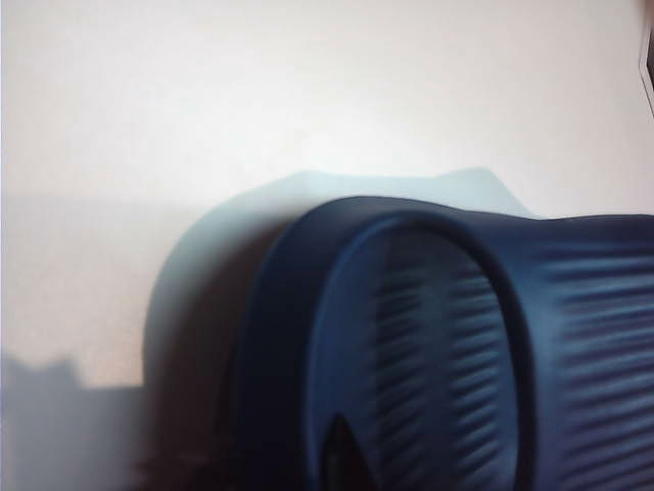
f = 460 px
> the spot at pixel (557, 381) further than 200 mm from cam
A: No
B: Yes
A
> At what distance from the camera does the spot at pixel (100, 438) appear?
A: 42 mm
B: 20 mm
C: 183 mm
D: 88 mm
D
> The spot at pixel (546, 86) and the spot at pixel (22, 289): which is further from the camera?
A: the spot at pixel (546, 86)
B: the spot at pixel (22, 289)
A
